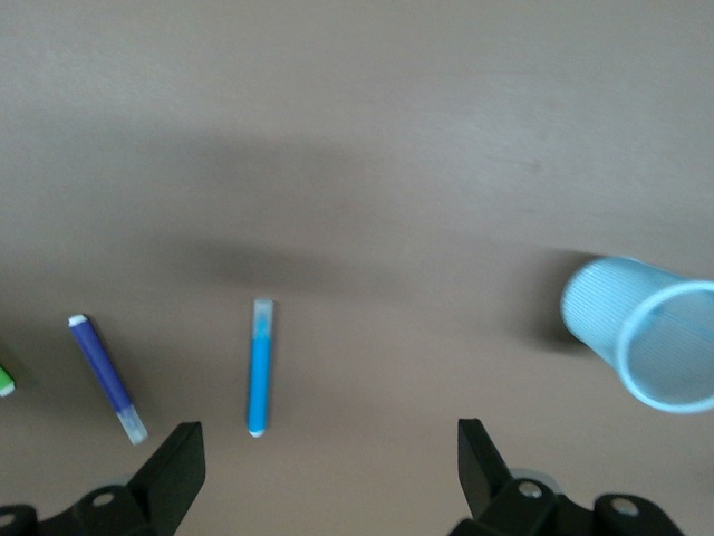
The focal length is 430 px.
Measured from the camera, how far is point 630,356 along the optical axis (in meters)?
0.348

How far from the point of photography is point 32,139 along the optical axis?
0.349 meters

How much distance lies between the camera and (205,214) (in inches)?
14.15

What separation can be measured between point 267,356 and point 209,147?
18.2 cm

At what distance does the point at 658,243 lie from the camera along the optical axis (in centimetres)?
34.9

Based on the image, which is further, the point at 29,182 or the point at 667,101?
the point at 29,182

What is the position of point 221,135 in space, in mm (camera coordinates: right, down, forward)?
(-110, -107, 342)

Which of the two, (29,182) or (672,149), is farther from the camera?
(29,182)

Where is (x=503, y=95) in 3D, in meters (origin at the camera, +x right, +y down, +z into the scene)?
(0.109, -0.132, 0.325)

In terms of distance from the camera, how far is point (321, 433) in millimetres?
409

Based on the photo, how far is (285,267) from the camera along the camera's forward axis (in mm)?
368

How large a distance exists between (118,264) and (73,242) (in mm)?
43

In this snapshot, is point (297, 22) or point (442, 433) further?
point (442, 433)

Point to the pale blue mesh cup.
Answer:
(647, 343)

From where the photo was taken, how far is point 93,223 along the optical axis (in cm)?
36.5

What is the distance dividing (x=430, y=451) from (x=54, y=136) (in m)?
0.427

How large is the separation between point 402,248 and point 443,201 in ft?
0.166

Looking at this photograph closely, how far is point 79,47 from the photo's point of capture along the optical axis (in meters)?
0.329

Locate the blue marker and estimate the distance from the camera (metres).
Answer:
(261,366), 0.381 metres
